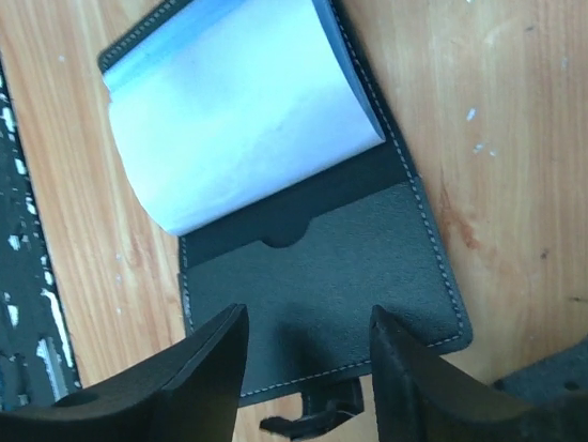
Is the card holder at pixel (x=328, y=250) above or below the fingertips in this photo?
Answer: above
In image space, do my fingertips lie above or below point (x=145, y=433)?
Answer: above
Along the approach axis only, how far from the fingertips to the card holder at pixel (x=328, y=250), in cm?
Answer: 2.4 centimetres
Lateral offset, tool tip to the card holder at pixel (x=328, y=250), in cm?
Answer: 0.8 centimetres to the right
